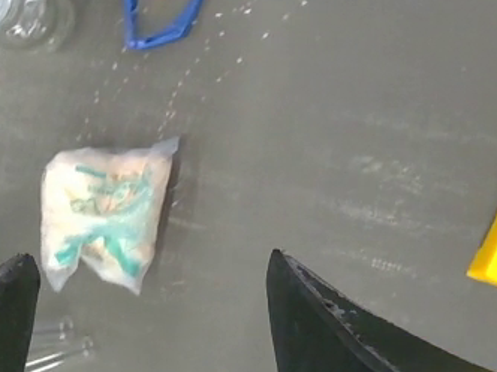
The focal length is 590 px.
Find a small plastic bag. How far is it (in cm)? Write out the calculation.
Location: (104, 196)
Edge pixels: (105, 280), (110, 152)
Size in the image = √((110 - 105)² + (280 - 152)²) = 128 px
Real size ≈ 7.8 cm
Depth = focal length · real size / size in the image = 590 · 7.8 / 128 = 36.0 cm
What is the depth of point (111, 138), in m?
0.375
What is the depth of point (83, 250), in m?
0.352
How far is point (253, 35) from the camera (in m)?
0.352
